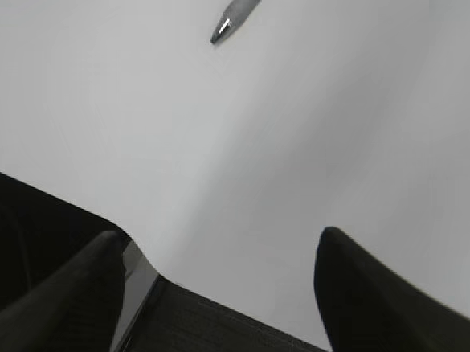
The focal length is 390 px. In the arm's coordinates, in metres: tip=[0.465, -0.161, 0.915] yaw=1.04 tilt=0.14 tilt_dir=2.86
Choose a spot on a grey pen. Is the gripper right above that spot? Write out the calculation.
Grey pen: at (233, 11)
Spot straight below the gripper: (224, 157)
Gap right in the picture ≈ 0.004 m
Gap up in the picture ≈ 0.084 m
Picture right, in the arm's axes = (cos(yaw), sin(yaw)) = (cos(1.04), sin(1.04)) = (0.506, 0.862)
Picture up, in the arm's axes = (-sin(yaw), cos(yaw)) = (-0.862, 0.506)
Move = gap right × picture right + gap up × picture up = 0.004 × (0.506, 0.862) + 0.084 × (-0.862, 0.506) = (-0.070, 0.046) m
Target = tip + move = (0.465, -0.161) + (-0.070, 0.046) = (0.395, -0.115) m
Length of the move = √((-0.070)² + 0.046²) = 0.084 m
Lined up (within 0.02 m)? 0.084 ≥ 0.02, so no
